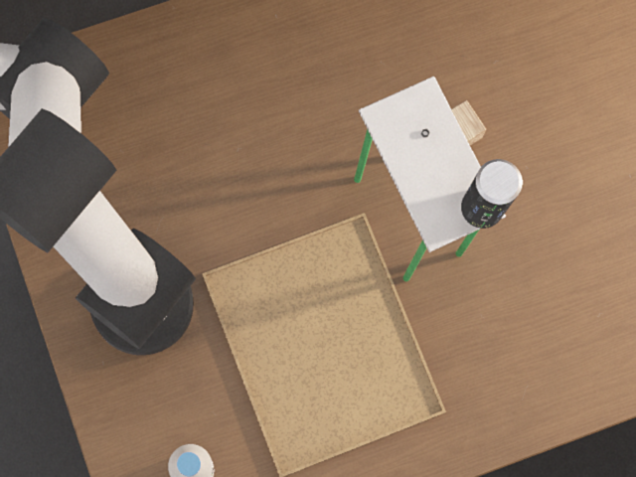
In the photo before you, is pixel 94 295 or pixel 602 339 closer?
pixel 94 295

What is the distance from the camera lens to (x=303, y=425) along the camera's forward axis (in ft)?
6.70

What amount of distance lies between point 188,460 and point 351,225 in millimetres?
428

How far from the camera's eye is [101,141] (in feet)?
6.96

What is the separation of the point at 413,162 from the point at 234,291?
38.0 cm

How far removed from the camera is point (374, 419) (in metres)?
2.05

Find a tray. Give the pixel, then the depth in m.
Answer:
(323, 345), 2.069 m

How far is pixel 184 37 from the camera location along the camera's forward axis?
2.16 m

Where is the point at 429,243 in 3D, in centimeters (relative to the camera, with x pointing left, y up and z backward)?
(-13.6, -0.7, -181.1)

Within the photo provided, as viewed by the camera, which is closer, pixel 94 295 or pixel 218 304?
pixel 94 295

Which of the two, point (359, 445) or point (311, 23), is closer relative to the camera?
point (359, 445)

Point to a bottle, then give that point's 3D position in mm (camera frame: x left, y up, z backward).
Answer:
(191, 462), at (161, -284, -1887)

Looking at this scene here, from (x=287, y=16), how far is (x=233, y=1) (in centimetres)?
8.3

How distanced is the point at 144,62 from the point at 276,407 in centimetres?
53.5

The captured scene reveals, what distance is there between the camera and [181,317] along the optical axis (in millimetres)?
2036

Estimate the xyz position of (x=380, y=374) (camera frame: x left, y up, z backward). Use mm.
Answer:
(-86, -188, -2063)

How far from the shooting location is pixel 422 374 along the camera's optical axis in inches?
81.34

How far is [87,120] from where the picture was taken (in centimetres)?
212.7

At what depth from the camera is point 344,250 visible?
209.9 centimetres
